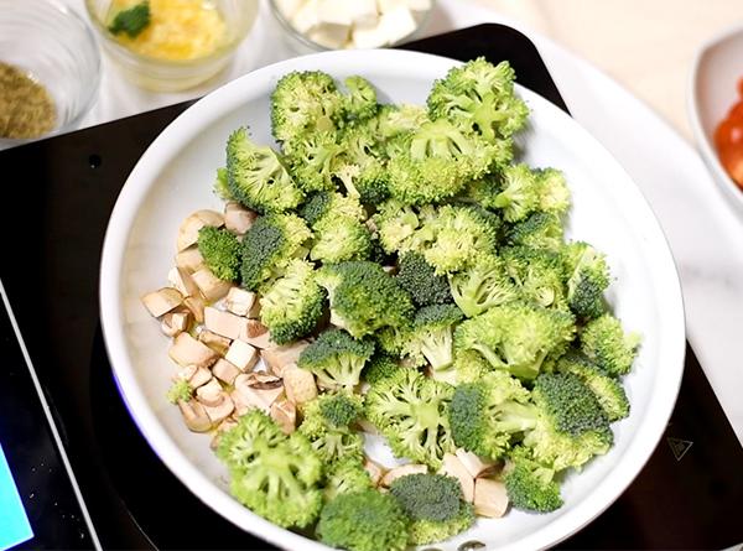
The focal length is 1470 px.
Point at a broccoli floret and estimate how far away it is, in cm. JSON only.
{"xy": [517, 337], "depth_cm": 67.2}
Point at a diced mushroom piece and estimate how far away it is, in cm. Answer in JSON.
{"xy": [458, 474], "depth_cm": 68.2}
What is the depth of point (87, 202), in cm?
76.3
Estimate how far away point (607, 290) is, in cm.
72.3
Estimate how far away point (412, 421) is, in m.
0.68
